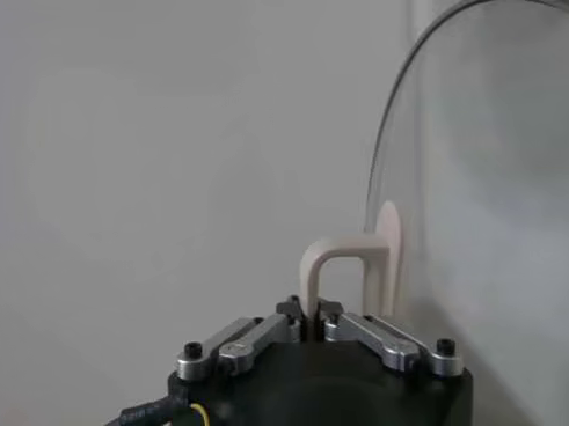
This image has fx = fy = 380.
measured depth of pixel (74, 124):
23 in
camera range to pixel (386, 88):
22 in
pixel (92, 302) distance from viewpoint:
25 in
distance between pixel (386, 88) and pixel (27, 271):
25 in
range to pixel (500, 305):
15 in
